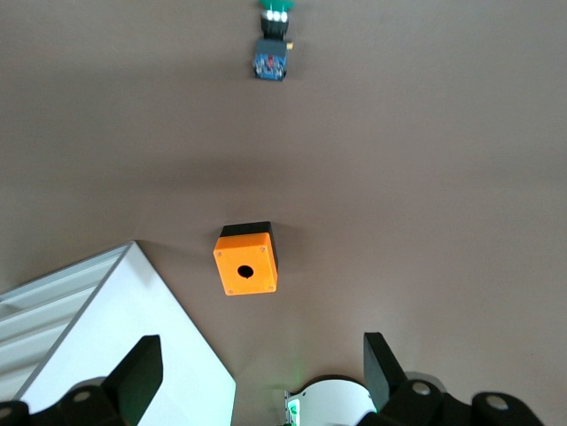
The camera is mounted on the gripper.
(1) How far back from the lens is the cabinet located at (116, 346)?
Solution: 41.0 cm
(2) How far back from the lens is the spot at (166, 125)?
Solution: 43.6 cm
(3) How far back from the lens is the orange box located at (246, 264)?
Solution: 45.4 cm
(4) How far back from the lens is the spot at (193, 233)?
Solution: 51.1 cm
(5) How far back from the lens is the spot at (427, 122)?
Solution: 41.5 cm
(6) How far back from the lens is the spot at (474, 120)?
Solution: 41.1 cm
